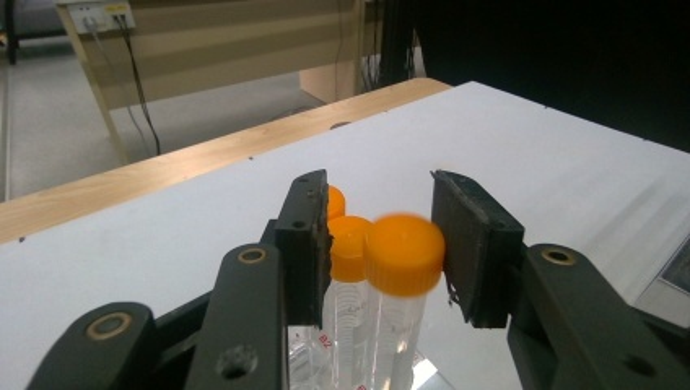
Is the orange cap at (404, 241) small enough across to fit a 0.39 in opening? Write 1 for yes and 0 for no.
0
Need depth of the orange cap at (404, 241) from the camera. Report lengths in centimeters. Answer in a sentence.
The camera is separated from the orange cap at (404, 241) by 9.3 cm.
